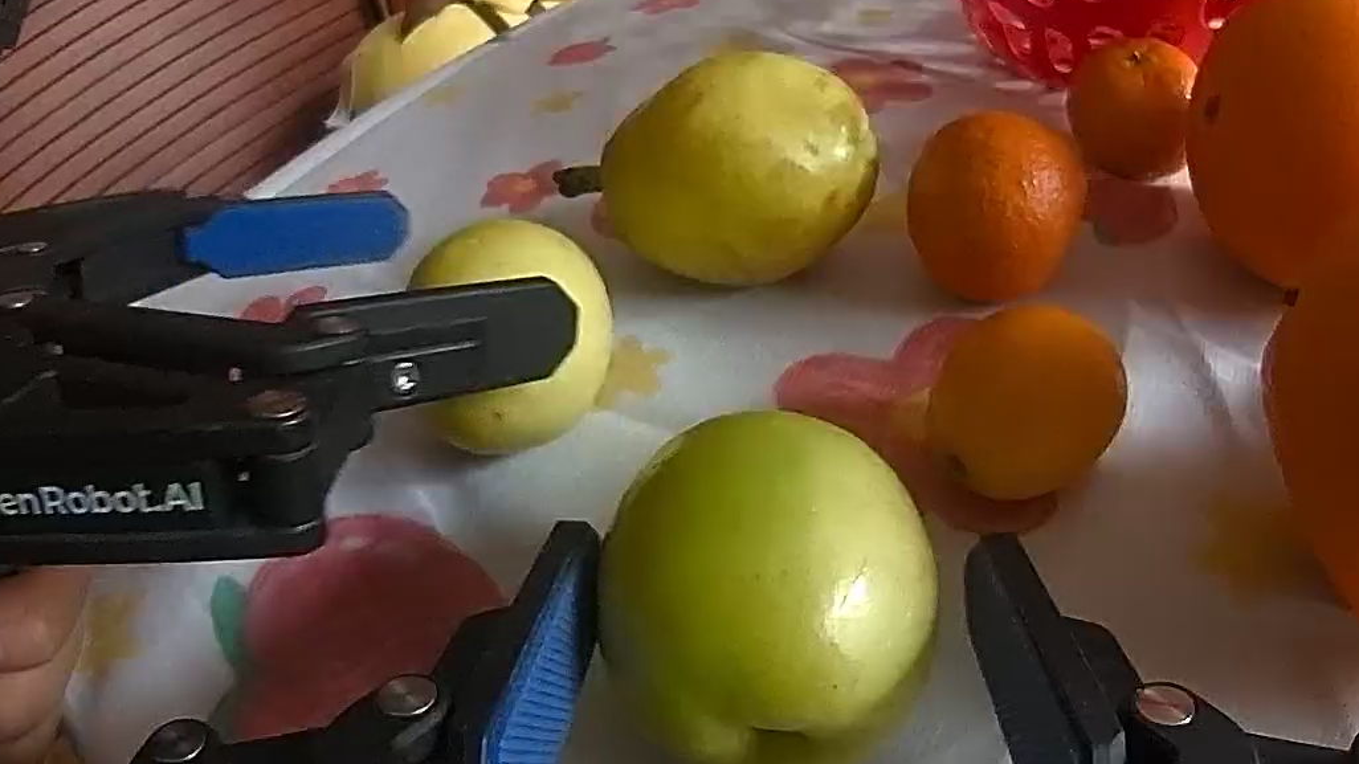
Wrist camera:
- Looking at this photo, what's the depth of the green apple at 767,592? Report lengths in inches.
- 3.7 in
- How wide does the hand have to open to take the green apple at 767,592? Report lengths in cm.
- 4.7 cm
